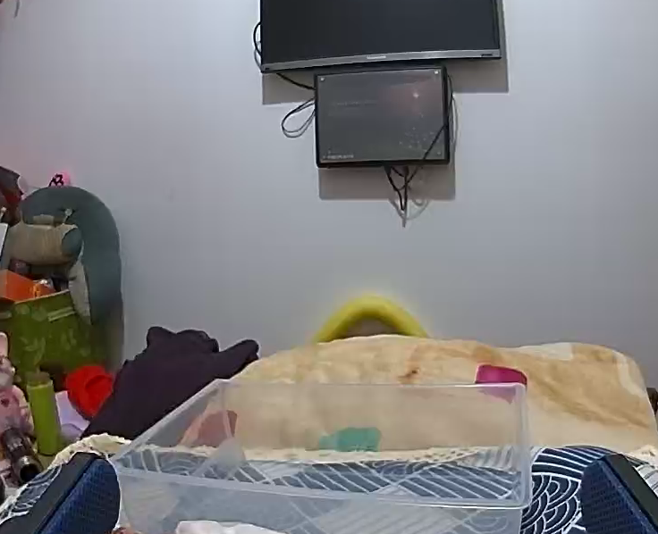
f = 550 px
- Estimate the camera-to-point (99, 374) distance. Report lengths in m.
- 1.20 m
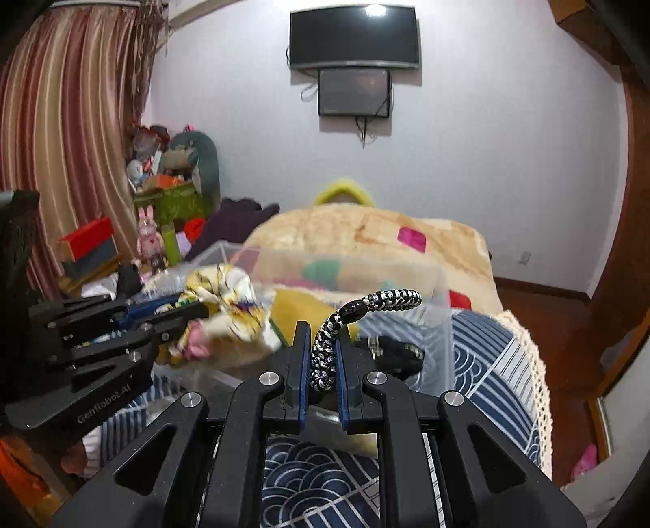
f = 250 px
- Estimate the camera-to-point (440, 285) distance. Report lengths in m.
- 0.20 m
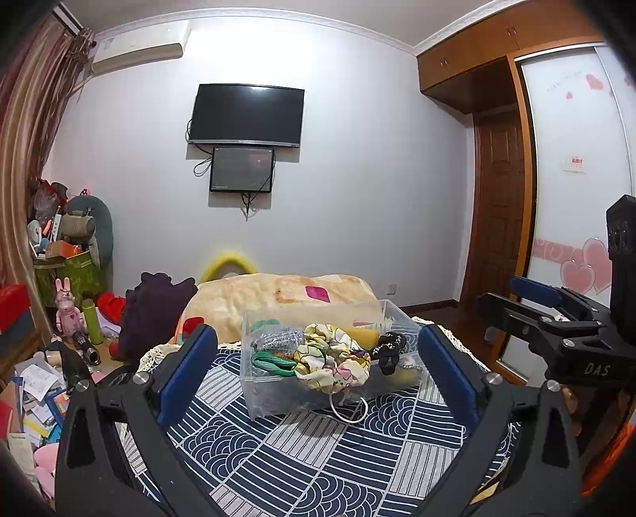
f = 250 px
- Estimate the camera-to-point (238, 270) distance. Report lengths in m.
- 1.55 m
